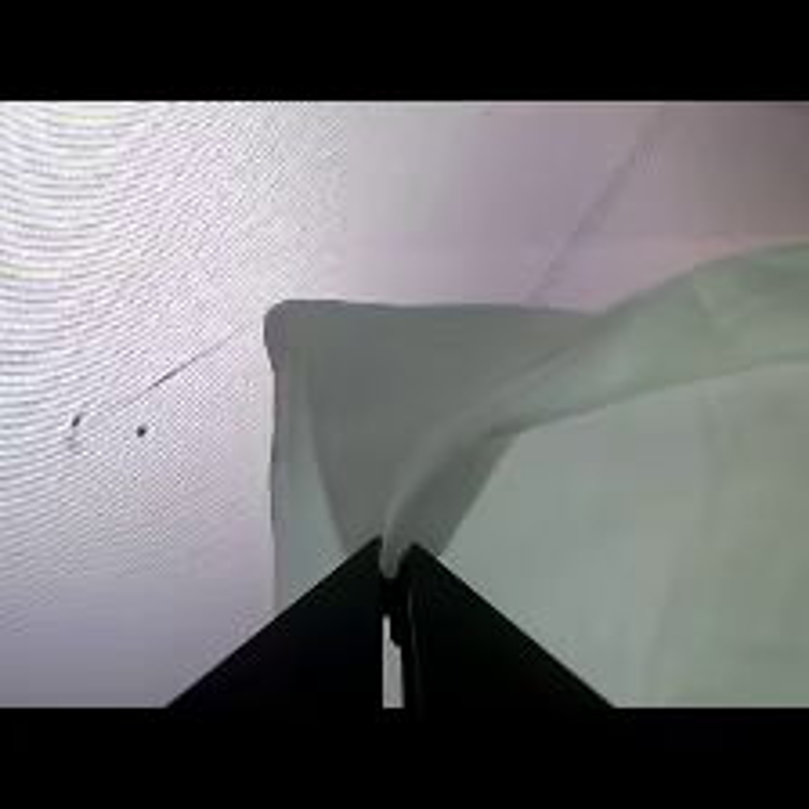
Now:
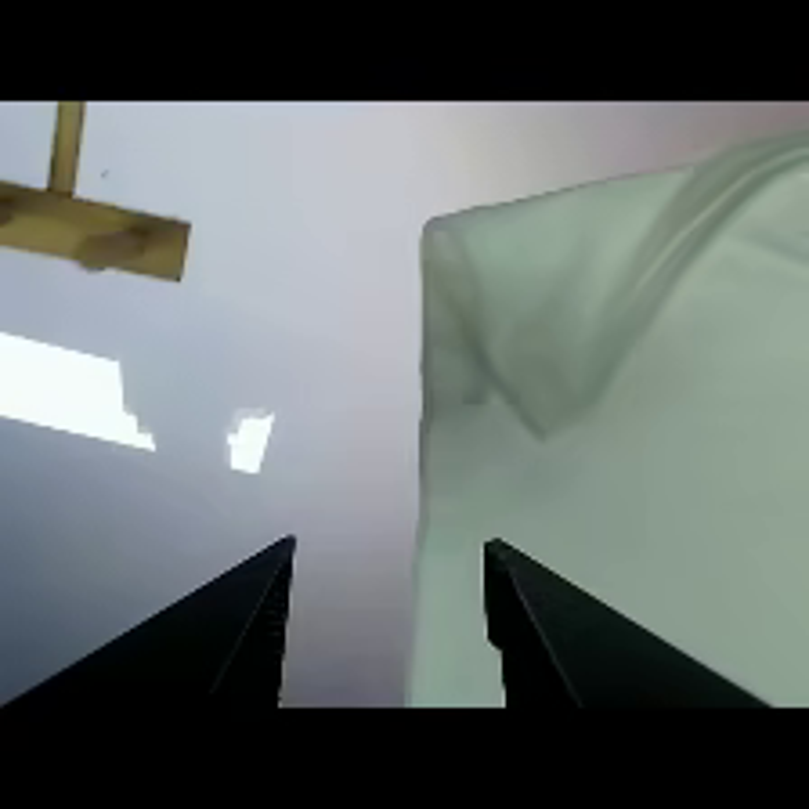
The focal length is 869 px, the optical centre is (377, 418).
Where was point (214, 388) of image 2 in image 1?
out of view
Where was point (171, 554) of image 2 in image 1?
out of view
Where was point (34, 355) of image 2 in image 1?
out of view
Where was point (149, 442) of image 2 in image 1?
out of view
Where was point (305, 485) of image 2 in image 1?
out of view
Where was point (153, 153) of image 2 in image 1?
out of view
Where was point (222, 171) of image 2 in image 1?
out of view
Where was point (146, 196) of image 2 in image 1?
out of view
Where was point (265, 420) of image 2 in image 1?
out of view
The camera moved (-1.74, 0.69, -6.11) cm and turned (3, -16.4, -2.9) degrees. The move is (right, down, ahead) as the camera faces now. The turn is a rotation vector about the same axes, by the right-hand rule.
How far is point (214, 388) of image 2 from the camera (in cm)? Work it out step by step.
In image 1: out of view, so can't triangulate
Depth by eye ≈ 30.9 cm
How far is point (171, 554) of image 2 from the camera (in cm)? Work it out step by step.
In image 1: out of view, so can't triangulate
Depth by eye ≈ 32.0 cm
